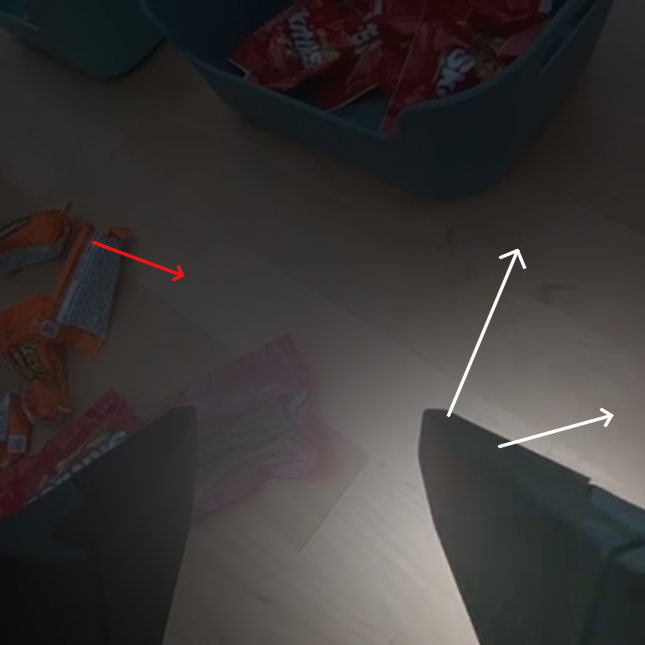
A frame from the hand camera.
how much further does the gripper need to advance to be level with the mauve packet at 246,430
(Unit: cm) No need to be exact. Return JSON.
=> {"result_cm": 13}
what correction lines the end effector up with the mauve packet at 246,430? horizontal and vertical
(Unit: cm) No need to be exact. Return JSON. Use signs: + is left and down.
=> {"left_cm": 2, "down_cm": 8}
